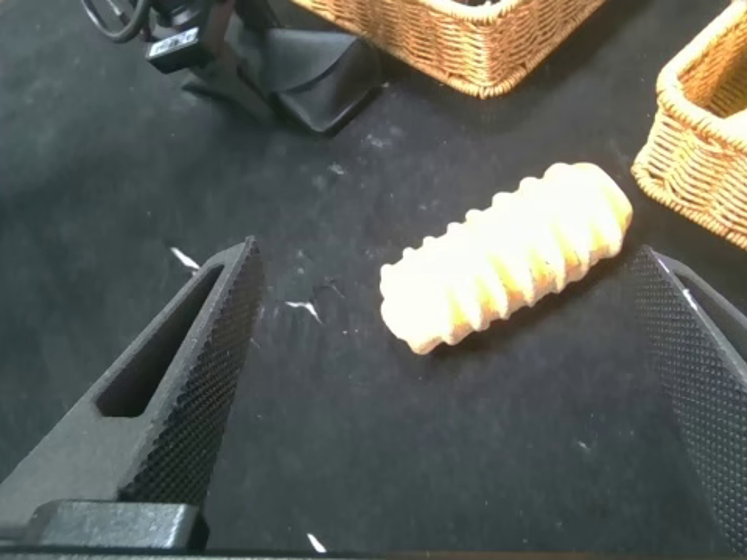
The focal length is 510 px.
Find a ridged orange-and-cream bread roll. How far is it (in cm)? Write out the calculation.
Pixel: (526, 246)
Edge pixels: (384, 322), (620, 191)
Apparent size = √((620 − 384)² + (322 − 191)²) = 270 px
Real size ≈ 14.6 cm
Distance from the camera = focal length × real size / apparent size = 510 × 14.6 / 270 = 27.6 cm
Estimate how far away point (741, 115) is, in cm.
26.3
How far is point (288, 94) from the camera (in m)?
0.369
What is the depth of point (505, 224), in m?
0.286
